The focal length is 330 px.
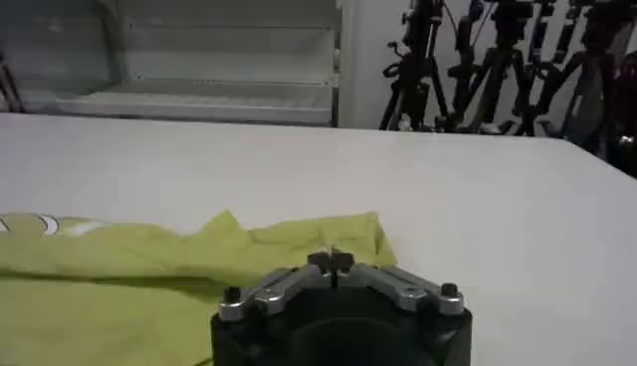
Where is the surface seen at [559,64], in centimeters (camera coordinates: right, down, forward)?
(82.5, -43.5, 113.2)

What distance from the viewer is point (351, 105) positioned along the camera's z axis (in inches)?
54.67

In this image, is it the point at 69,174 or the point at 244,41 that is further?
the point at 244,41

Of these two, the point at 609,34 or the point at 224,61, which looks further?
the point at 224,61

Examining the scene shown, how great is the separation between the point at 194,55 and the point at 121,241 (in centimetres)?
120.7

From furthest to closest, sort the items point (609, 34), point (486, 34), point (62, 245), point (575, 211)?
point (486, 34), point (609, 34), point (575, 211), point (62, 245)

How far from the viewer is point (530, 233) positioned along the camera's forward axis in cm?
33.7

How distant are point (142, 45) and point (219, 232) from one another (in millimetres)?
1325

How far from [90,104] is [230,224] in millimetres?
1040

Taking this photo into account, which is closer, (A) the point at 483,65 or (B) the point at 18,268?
(B) the point at 18,268

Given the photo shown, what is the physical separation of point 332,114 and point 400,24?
2.087 feet

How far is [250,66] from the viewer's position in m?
1.307

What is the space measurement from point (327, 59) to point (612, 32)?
0.876 metres

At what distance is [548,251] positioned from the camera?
312 mm

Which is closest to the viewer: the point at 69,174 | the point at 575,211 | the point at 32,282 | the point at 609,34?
the point at 32,282

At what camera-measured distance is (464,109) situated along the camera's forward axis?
1056 millimetres

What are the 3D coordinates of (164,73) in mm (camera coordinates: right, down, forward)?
(-653, -481, 1356)

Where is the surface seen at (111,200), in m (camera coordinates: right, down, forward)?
(-0.249, 0.013, 0.386)

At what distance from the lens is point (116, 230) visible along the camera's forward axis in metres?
0.316

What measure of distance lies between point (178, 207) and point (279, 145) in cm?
22.1

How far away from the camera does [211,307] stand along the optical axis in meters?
0.244

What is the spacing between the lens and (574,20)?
1.088 m

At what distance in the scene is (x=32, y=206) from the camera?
37.2cm
